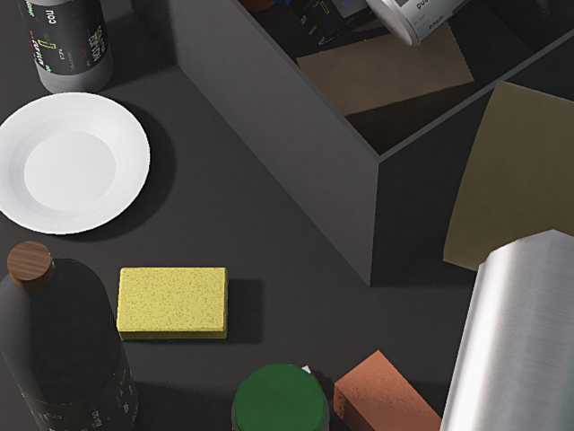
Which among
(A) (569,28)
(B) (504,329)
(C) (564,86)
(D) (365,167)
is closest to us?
(B) (504,329)

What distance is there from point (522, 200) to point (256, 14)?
0.905 meters

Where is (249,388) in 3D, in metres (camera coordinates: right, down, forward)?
(-0.030, 0.138, 1.098)

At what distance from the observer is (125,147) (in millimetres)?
1335

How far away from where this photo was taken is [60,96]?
4.439 ft

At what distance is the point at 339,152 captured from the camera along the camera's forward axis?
3.727 feet

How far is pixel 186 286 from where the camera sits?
1241 millimetres

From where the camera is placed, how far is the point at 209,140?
4.426 ft

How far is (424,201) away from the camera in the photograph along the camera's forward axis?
119.6cm

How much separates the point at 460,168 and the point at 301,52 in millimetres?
253

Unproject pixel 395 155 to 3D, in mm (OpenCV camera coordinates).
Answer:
(85, -47, 1084)

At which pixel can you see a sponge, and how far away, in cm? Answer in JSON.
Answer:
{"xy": [173, 304], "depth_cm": 123.3}

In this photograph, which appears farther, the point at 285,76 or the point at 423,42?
the point at 423,42

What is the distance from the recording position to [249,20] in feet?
3.759

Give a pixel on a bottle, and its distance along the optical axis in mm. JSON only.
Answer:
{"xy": [65, 345], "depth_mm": 978}

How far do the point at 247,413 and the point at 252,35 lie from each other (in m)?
0.316

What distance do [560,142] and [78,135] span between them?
33.95 inches

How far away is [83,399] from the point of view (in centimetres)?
105.1

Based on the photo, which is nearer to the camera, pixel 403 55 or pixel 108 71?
pixel 403 55
